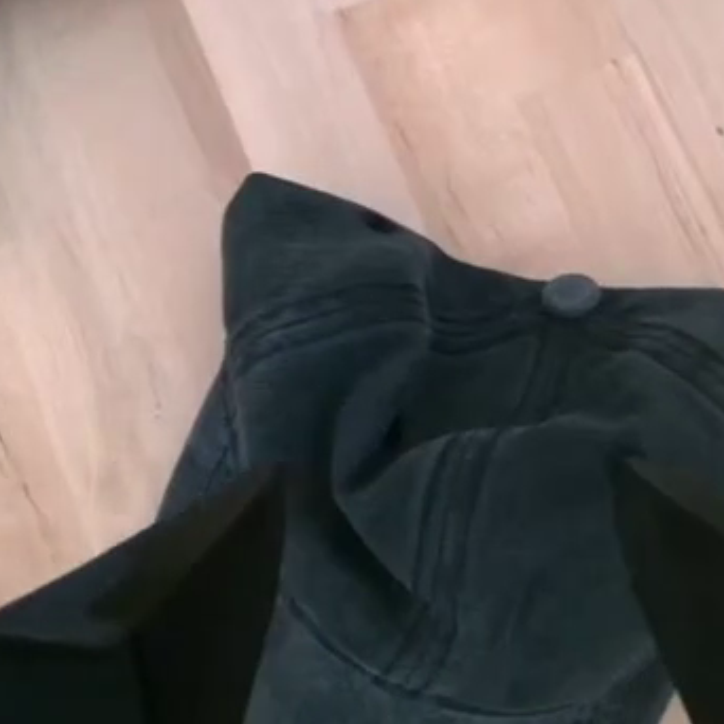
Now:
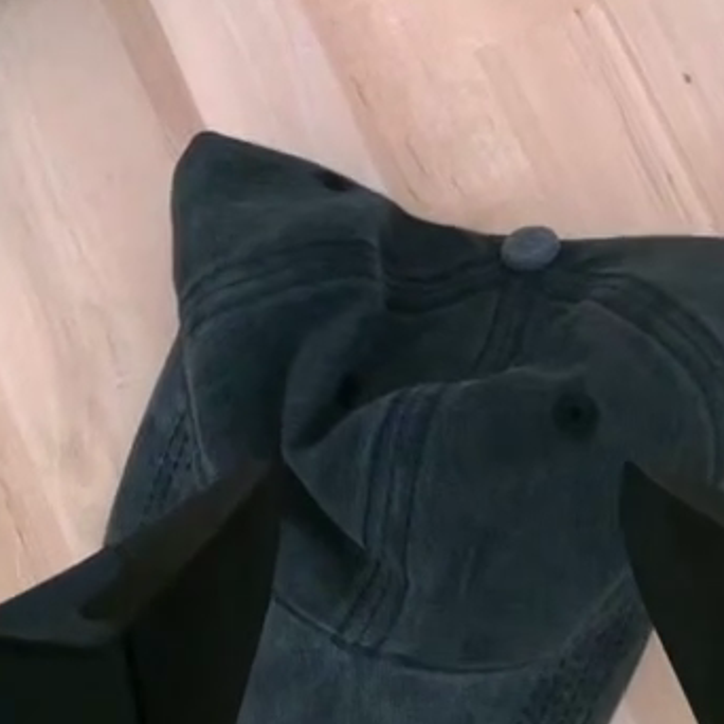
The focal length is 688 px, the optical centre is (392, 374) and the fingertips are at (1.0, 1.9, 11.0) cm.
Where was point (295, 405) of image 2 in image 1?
[345, 447]
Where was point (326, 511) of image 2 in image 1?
[375, 554]
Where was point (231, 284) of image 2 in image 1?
[285, 325]
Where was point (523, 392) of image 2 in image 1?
[577, 441]
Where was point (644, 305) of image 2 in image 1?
[689, 358]
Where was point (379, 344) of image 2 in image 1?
[426, 387]
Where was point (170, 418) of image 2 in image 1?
[211, 452]
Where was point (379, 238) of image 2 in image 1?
[425, 281]
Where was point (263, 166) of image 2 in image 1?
[314, 208]
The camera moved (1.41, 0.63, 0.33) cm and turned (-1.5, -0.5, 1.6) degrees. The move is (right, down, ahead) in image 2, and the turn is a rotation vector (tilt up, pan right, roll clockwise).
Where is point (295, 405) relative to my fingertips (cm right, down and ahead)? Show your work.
In image 1: (345, 447)
Lens distortion: small
With the camera's turn undone = (345, 447) rotated by (1.5, 0.5, -1.6) degrees = (353, 430)
Disparity in x = 353 - 295 = 58 px
Pixels from centre = 353 - 392 = -39 px
Depth = (focal length × move right - pixels from centre × move ahead) / disparity = (688 × 1.41 - (-39) × 0.33) / 58 = (970.08 - (-12.87)) / 58 = 982.95 / 58 = 16.9 cm
Right of the camera = (x - centre x) × depth / focal length = (295 - 392) × 16.9 / 688 = -2.4 cm
Down from the camera = (y - centre y) × depth / focal length = (405 - 374) × 16.9 / 688 = 0.8 cm
From the fingertips = (right, down, depth) - fingertips = (-2.4, 0.8, 16.9) - (1.0, 1.9, 11.0) = (-3.4, -1.1, 5.9) cm
Between the fingers? no
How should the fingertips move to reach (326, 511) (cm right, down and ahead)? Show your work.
In image 1: (375, 554)
Lens distortion: small
With the camera's turn undone = (375, 554) rotated by (1.5, 0.5, -1.6) degrees = (386, 535)
Disparity in x = 386 - 326 = 60 px
Pixels from centre = 386 - 392 = -6 px
Depth = (focal length × move right - pixels from centre × move ahead) / disparity = (688 × 1.41 - (-6) × 0.33) / 60 = (970.08 - (-1.98)) / 60 = 972.06 / 60 = 16.2 cm
Right of the camera = (x - centre x) × depth / focal length = (326 - 392) × 16.2 / 688 = -1.6 cm
Down from the camera = (y - centre y) × depth / focal length = (511 - 374) × 16.2 / 688 = 3.2 cm
From the fingertips = (right, down, depth) - fingertips = (-1.6, 3.2, 16.2) - (1.0, 1.9, 11.0) = (-2.6, 1.3, 5.2) cm
Between the fingers? no
